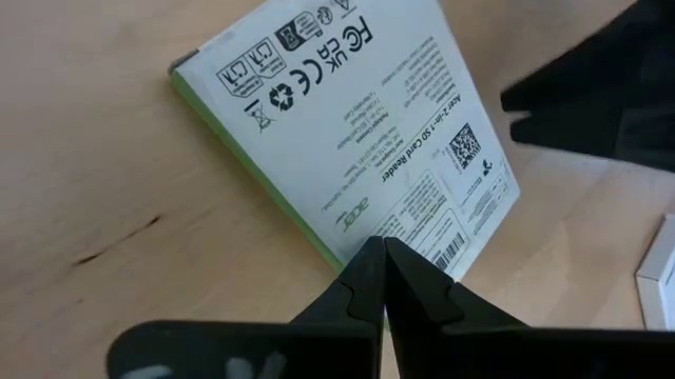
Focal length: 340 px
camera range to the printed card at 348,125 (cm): 10
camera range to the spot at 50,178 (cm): 7
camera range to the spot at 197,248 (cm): 9
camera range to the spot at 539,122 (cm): 13
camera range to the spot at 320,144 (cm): 9
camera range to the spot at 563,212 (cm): 21
